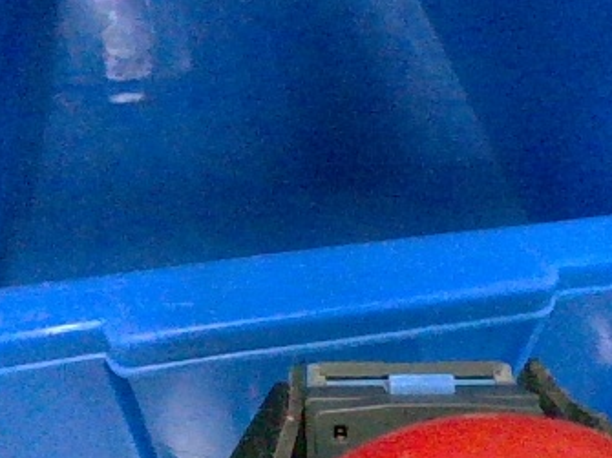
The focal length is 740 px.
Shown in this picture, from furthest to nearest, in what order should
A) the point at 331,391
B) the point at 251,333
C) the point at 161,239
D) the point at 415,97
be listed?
the point at 415,97 → the point at 161,239 → the point at 251,333 → the point at 331,391

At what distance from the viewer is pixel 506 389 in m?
0.09

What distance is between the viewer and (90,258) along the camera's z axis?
17.49 inches

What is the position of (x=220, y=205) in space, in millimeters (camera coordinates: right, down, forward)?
(-54, -15, 475)

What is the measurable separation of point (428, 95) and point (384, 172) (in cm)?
8.8

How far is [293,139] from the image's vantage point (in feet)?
1.68

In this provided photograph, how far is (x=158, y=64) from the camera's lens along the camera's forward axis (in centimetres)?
56.7

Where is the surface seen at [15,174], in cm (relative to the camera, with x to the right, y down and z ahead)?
(-18.5, -3.5, 48.4)

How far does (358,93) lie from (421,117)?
0.05 meters

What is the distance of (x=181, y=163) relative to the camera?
499 millimetres

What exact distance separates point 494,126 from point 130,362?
36.2 centimetres

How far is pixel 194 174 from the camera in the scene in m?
0.49

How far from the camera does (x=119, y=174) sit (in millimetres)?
492

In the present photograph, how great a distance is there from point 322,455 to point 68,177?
0.44m

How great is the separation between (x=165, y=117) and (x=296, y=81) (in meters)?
0.10

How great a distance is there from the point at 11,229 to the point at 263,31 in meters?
0.25

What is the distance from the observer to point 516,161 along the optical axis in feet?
1.52

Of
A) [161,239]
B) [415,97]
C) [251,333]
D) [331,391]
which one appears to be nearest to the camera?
[331,391]

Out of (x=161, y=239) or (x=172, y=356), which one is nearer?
(x=172, y=356)

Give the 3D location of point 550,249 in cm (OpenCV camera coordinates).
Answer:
(6.9, 0.6, 20.6)

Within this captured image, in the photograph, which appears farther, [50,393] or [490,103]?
[490,103]

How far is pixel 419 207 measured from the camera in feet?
1.53
